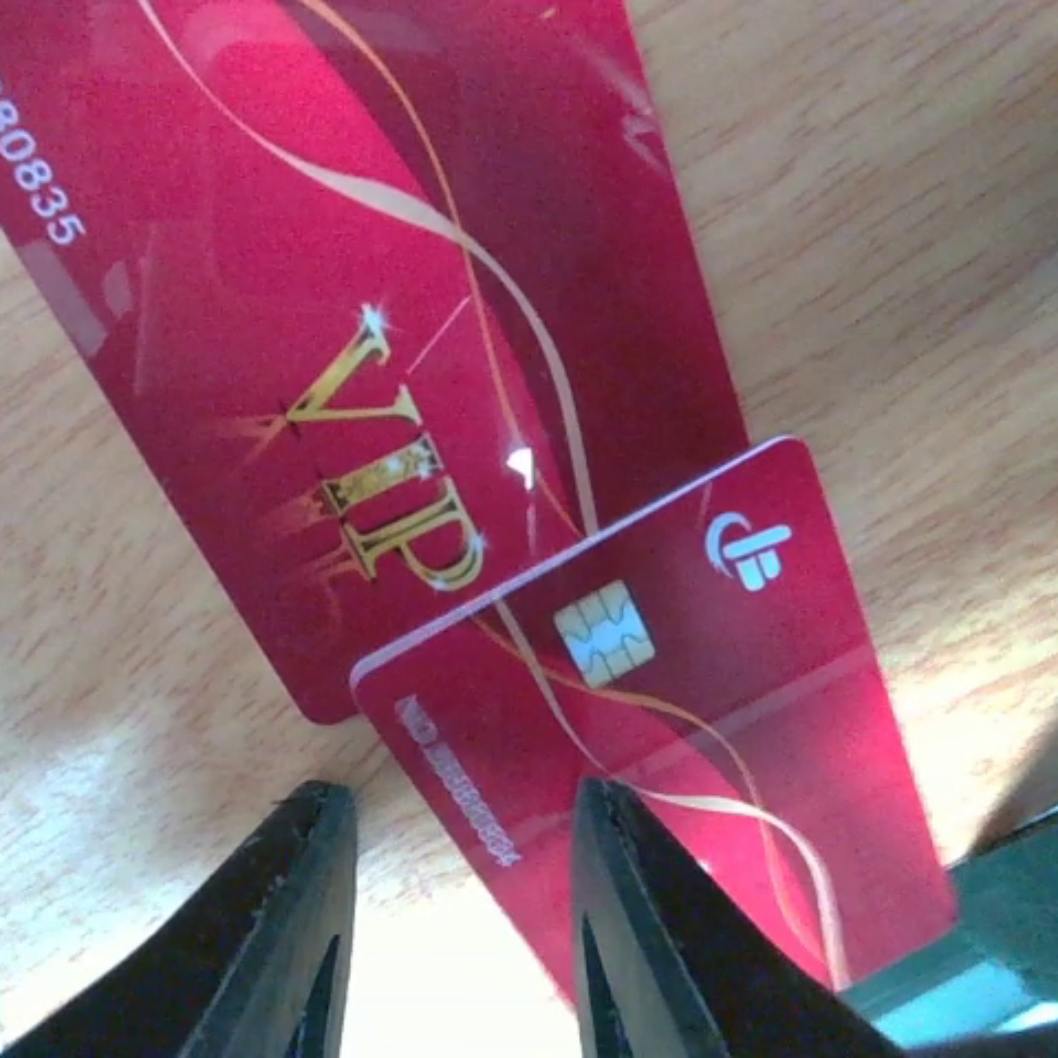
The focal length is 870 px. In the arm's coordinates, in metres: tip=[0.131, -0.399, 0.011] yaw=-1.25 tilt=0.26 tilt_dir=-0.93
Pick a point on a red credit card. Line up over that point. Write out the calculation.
Red credit card: pixel (364, 258)
Spot straight below the gripper: (455, 805)
Gap right in the image ≈ -0.008 m
Gap up in the image ≈ 0.061 m
Image right, in the arm's axes = (cos(yaw), sin(yaw)) = (cos(-1.25), sin(-1.25)) = (0.315, -0.949)
Image up, in the arm's axes = (-sin(yaw), cos(yaw)) = (0.949, 0.315)
Move = gap right * image right + gap up * image up = -0.008 * (0.315, -0.949) + 0.061 * (0.949, 0.315) = (0.055, 0.027) m
New position = tip + move = (0.131, -0.399) + (0.055, 0.027) = (0.186, -0.372) m
Distance to move = sqrt(0.055^2 + 0.027^2) = 0.061 m
Lined up to begin with (within 0.02 m)? 0.061 >= 0.02, so no
